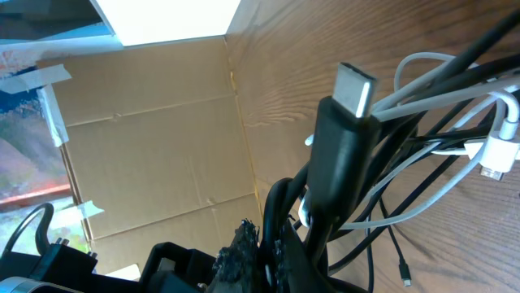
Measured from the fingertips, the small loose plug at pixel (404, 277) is 13.5 in away.
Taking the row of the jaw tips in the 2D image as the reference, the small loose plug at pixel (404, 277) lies below it.
